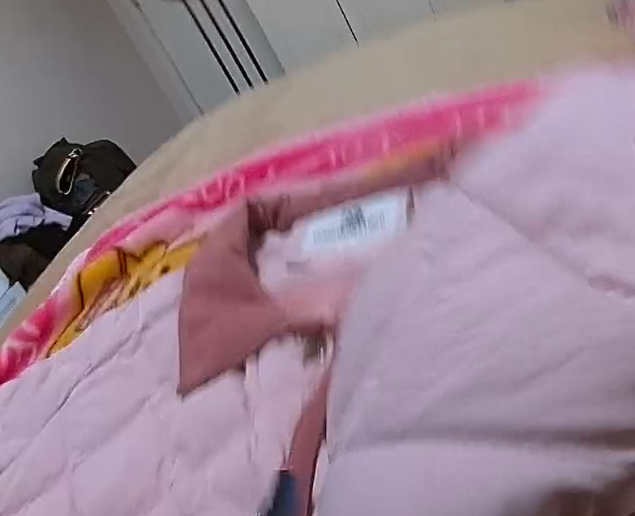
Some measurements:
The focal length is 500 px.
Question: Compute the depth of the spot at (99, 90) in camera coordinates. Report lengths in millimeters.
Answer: It's about 2661 mm away.

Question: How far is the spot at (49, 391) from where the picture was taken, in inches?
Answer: It's about 13 in away.

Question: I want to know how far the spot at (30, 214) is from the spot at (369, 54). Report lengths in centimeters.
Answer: Estimated: 128 cm.

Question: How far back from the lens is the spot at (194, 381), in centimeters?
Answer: It's about 27 cm away.

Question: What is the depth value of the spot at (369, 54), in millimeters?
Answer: Somewhere near 1181 mm.

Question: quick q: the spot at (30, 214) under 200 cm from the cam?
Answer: Yep

